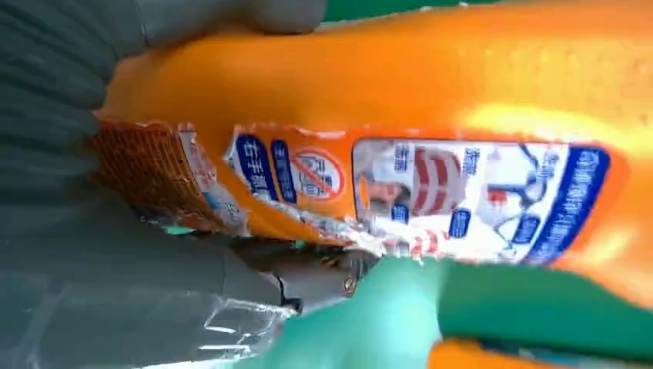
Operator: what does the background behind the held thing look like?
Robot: a smooth green surface
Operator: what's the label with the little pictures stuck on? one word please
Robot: bottle
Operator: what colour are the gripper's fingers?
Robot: dark grey
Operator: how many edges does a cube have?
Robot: a cube has 12 edges.
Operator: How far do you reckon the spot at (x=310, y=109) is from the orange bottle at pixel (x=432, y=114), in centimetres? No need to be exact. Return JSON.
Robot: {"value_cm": 3}
